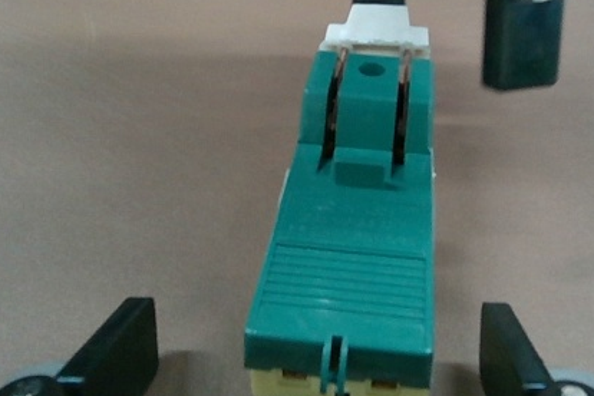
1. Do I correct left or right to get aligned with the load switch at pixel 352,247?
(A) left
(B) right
B
